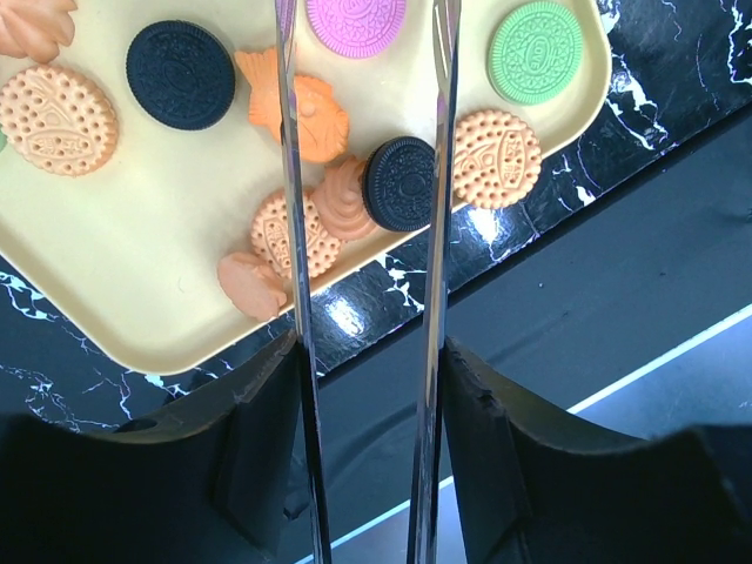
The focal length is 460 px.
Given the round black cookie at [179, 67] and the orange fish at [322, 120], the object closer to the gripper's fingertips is the orange fish.
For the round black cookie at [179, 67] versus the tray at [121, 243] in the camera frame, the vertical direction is up.
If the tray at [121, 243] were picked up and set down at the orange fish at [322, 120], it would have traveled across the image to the right.
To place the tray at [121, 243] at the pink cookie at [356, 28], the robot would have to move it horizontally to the right in the image.
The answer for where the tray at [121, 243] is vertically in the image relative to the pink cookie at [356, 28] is down.
